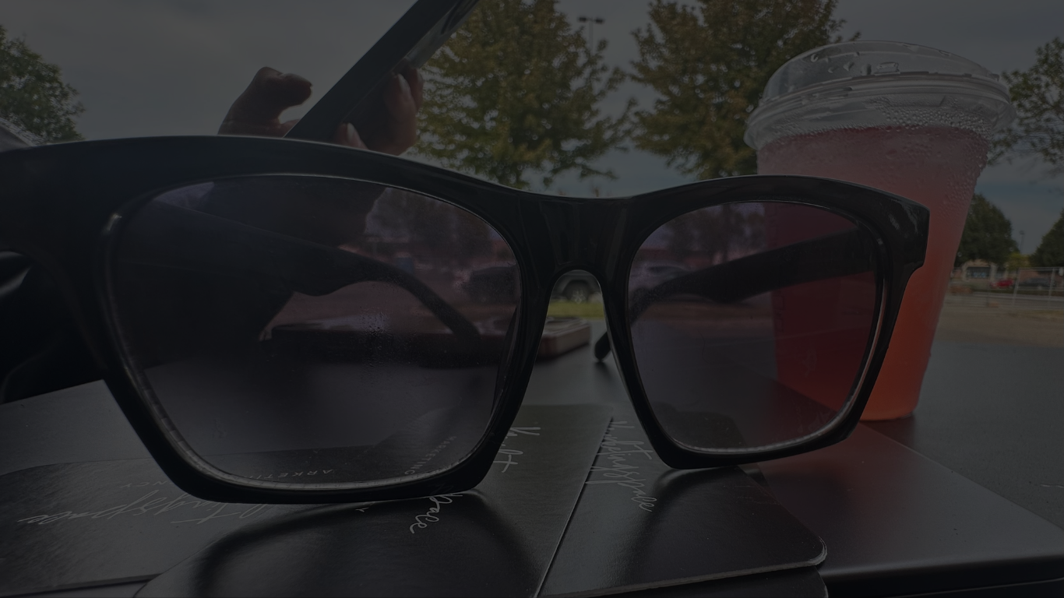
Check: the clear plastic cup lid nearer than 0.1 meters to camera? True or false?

false

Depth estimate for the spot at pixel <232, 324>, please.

0.179 meters

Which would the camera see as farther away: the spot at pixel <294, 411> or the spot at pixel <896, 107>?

the spot at pixel <896, 107>

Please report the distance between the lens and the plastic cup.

0.230 meters

